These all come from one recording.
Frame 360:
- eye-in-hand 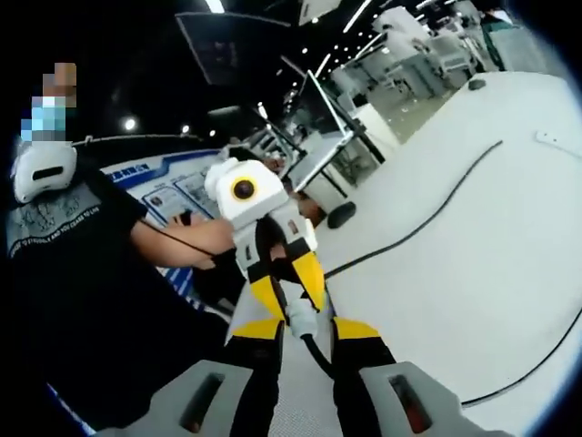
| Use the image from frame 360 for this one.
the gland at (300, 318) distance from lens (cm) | 11.3 |
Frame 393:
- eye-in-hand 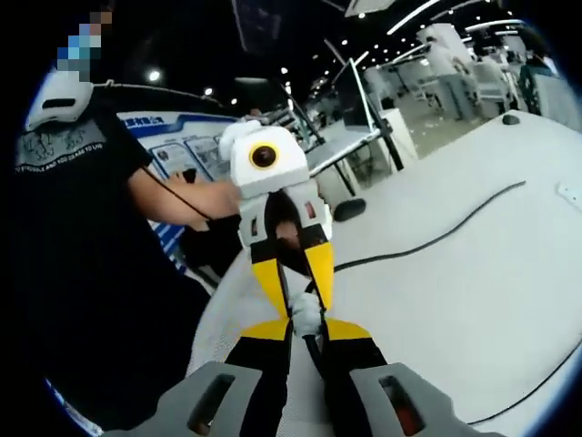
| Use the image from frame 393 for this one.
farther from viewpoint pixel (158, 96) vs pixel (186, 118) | pixel (186, 118) |
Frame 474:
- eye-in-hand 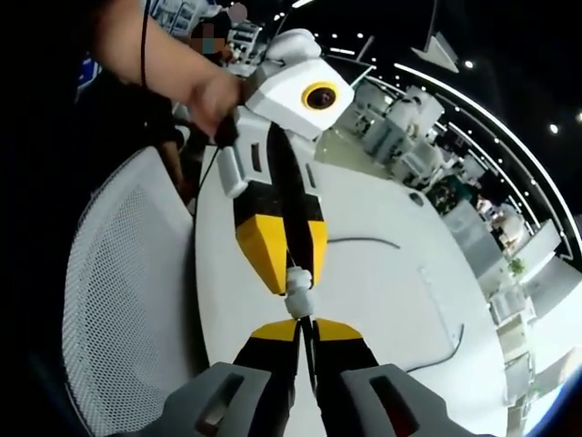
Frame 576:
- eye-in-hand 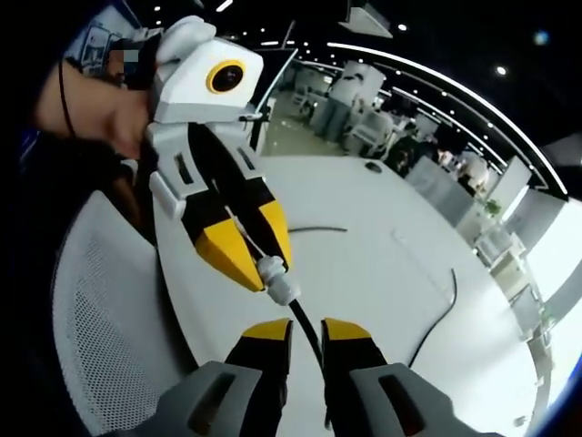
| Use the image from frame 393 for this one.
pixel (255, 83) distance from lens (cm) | 111.8 |
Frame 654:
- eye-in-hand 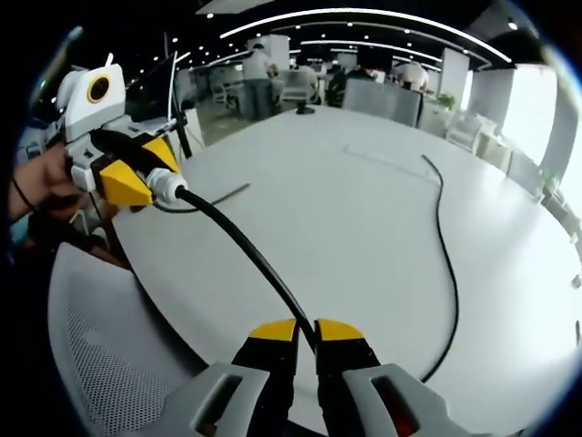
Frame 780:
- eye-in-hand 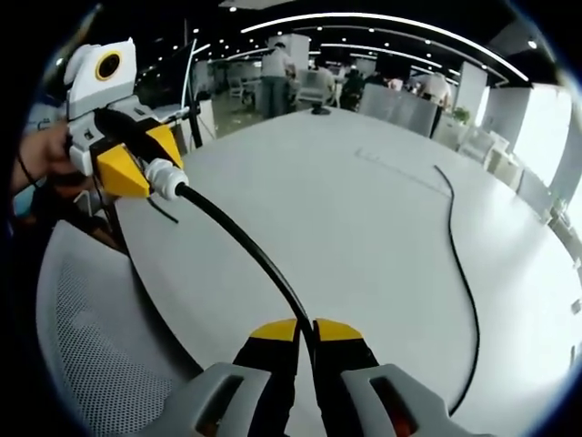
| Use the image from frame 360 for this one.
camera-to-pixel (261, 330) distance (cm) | 8.8 |
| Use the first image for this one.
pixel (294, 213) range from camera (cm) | 20.1 |
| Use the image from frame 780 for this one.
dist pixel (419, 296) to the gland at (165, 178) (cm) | 30.1 |
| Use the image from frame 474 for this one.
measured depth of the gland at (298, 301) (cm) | 10.7 |
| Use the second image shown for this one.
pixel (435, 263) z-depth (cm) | 25.1 |
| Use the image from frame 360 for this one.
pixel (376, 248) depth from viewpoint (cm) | 36.4 |
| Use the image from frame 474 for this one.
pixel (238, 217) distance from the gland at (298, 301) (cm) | 6.0 |
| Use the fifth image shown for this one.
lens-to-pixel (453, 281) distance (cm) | 22.5 |
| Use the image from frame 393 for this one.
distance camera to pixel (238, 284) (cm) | 29.3 |
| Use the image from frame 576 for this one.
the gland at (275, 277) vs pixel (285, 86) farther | pixel (285, 86) |
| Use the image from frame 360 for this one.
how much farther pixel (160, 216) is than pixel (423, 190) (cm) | 129.8 |
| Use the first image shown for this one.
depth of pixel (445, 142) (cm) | 37.7 |
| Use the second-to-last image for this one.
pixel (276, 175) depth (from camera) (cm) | 43.1 |
